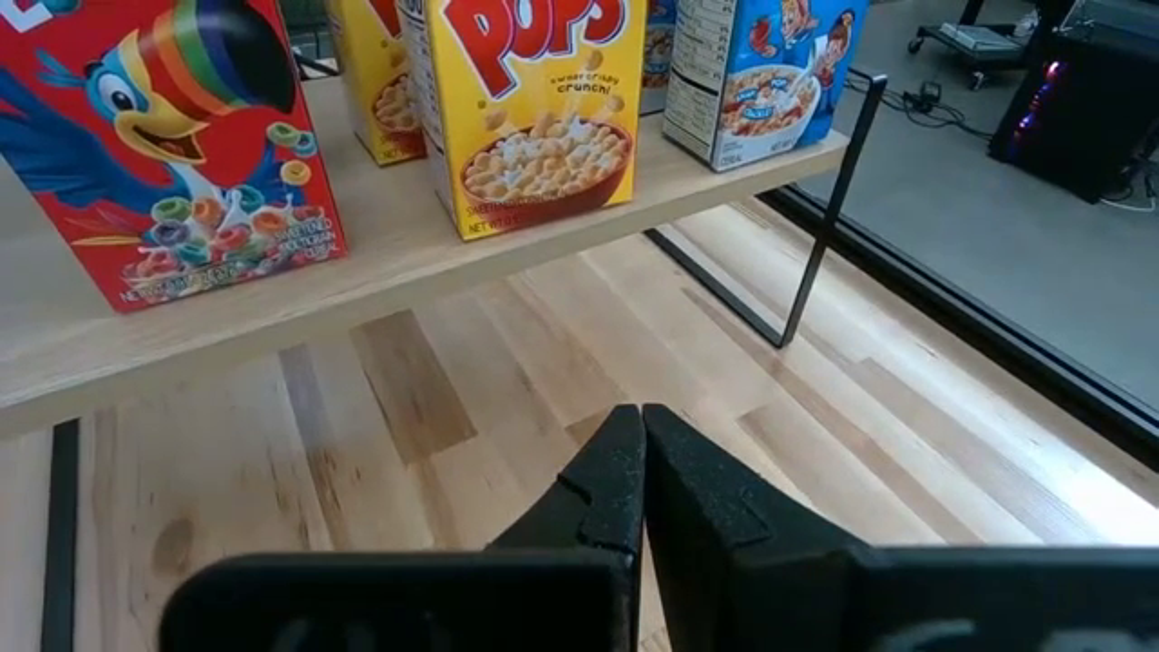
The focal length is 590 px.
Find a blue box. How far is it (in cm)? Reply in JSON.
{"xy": [763, 51], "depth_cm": 23.4}
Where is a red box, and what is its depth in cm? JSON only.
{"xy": [158, 145], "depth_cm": 15.4}
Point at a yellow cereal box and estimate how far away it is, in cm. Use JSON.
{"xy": [529, 64], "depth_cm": 18.7}
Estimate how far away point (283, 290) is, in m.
0.196
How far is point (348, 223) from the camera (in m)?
0.228
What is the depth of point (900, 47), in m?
3.512
